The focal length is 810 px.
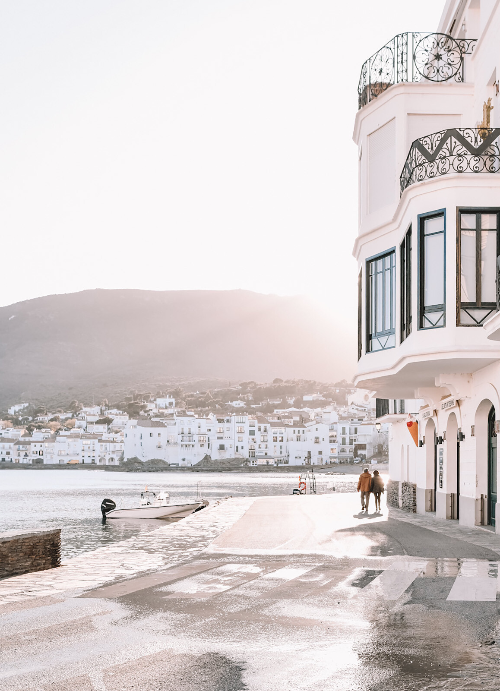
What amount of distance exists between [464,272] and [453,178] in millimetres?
2200

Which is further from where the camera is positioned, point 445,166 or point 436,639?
point 445,166

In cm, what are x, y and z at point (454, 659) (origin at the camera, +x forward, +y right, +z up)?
(665, 168, -257)

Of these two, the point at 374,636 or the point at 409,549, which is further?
the point at 409,549

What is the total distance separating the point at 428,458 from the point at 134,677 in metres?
24.9

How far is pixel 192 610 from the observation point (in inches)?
358

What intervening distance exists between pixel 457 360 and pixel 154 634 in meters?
12.6

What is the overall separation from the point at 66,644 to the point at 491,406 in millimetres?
15268

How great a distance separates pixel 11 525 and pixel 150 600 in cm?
4600

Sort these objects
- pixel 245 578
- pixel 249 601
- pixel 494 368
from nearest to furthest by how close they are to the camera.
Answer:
pixel 249 601 < pixel 245 578 < pixel 494 368

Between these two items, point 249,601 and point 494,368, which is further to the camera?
point 494,368

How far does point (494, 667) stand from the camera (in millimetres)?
6362

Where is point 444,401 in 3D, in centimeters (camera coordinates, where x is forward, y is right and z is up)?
(2402, 578, -165)

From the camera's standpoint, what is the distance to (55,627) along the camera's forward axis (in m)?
8.15

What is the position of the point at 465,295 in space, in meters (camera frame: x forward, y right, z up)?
(18.78, 5.00, 1.17)

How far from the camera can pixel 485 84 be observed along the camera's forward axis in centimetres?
2053

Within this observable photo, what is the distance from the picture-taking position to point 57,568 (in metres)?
13.8

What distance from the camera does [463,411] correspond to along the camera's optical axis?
73.4 ft

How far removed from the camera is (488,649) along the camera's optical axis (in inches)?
276

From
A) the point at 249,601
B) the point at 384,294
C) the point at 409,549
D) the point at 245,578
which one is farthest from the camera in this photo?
the point at 384,294

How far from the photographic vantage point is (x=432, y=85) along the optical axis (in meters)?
21.9

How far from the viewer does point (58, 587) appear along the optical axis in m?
11.3

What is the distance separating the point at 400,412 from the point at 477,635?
28033 mm
